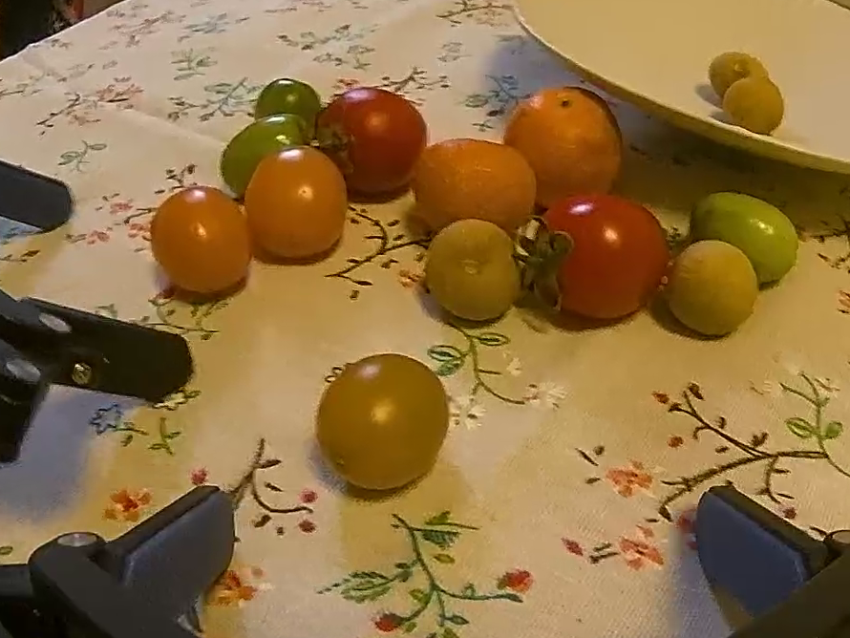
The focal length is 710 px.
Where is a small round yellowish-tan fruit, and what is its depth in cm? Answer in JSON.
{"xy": [710, 289], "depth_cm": 18.3}
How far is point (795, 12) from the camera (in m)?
0.324
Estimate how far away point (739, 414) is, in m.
0.172
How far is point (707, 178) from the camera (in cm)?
25.3
